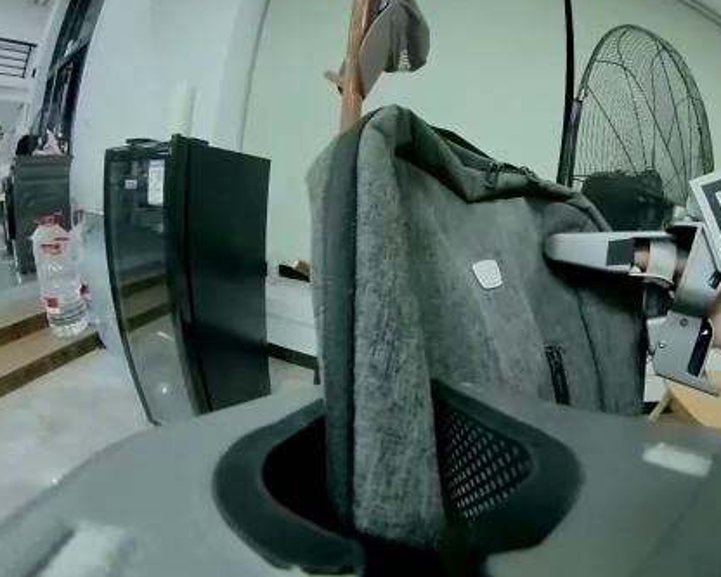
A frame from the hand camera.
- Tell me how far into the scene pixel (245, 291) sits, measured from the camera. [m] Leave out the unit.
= 0.885
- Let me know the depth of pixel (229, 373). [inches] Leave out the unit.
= 34.2
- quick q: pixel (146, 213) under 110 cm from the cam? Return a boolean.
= True
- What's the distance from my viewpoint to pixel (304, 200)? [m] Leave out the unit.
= 1.347
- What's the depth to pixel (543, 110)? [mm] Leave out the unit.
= 874
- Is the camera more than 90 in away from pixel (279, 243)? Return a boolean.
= False
